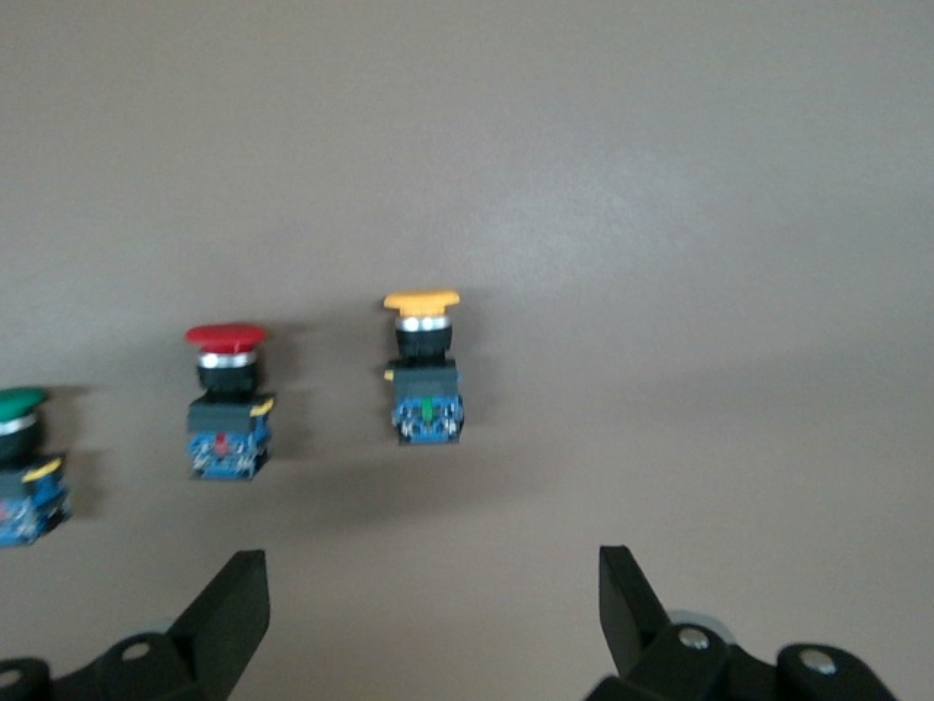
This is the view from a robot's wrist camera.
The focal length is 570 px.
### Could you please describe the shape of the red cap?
The red cap is a wide, rounded mushroom shape.

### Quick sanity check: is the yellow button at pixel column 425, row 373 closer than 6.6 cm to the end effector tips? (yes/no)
No

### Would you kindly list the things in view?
There are three push buttons with green, red and yellow caps and blue bases, along with two black gripper fingers, on a plain greyish surface.

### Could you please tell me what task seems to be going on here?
The gripper seems to be open and positioned near some items on a plain surface, perhaps to pick one up.

